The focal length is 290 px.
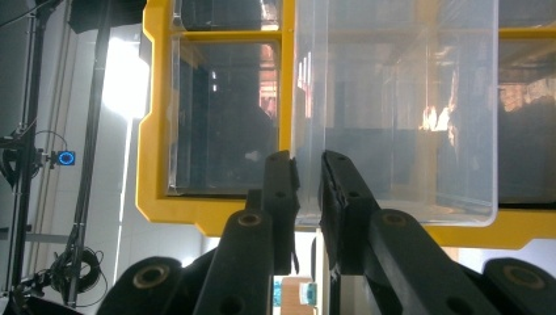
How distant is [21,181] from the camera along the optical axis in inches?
49.48

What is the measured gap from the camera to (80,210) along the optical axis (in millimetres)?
1649

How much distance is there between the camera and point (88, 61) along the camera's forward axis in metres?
2.147

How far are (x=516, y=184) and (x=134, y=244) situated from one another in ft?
7.330

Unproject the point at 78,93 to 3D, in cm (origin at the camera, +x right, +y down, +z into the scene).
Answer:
(-148.3, -47.4, 209.1)

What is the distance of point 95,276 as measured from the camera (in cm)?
165.7

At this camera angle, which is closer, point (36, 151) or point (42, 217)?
point (36, 151)

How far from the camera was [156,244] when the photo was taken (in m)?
2.092

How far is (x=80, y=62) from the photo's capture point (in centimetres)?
214.2

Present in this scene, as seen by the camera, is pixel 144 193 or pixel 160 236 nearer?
pixel 144 193

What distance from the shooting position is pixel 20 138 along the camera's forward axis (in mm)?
1231

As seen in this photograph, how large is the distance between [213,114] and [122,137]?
1986mm

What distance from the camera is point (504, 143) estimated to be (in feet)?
0.650

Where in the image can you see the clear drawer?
(395, 110)

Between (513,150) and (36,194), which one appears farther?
(36,194)

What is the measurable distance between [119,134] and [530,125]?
2.131m

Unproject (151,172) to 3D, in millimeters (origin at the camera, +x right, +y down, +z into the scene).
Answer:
(-88, 10, 198)

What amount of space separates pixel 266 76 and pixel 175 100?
7.0cm
